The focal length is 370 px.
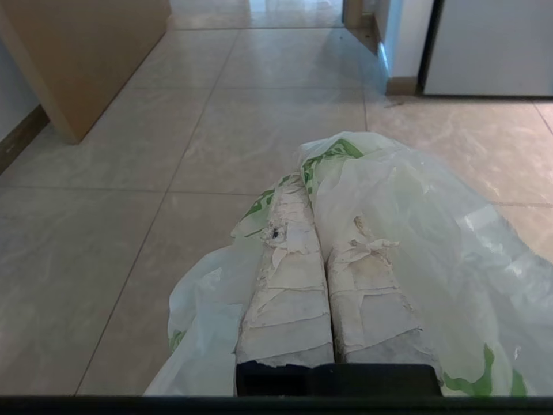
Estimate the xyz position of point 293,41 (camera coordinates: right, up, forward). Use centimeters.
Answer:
(8.3, 81.5, 183.2)

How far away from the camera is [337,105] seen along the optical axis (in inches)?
55.57

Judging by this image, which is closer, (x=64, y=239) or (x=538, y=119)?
(x=64, y=239)

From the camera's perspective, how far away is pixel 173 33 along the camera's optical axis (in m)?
2.00

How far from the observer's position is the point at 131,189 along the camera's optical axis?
116.4cm

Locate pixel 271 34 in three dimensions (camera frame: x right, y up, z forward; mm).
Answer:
(-25, 878, 1904)

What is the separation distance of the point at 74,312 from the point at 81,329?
0.180 ft

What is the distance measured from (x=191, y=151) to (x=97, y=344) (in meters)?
0.68

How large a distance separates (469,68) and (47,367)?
4.981 ft

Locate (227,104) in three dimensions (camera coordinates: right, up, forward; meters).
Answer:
(-0.193, 0.402, 1.469)

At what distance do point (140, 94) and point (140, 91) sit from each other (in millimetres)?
31

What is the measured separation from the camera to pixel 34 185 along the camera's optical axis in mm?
1209

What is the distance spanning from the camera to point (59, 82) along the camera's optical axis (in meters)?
1.24

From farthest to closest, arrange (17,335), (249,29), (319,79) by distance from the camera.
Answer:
(249,29)
(319,79)
(17,335)

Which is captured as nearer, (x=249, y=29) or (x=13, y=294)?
(x=13, y=294)

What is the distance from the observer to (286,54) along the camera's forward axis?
1736 mm

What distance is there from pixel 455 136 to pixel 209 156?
829mm

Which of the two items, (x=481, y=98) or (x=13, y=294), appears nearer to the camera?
(x=13, y=294)

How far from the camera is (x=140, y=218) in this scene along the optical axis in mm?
1078

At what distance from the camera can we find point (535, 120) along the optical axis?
1270 mm

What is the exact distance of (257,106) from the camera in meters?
1.45

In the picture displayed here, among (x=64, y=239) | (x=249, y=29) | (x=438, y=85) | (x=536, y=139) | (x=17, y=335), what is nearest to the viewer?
(x=17, y=335)

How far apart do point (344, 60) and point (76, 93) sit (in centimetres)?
109.1
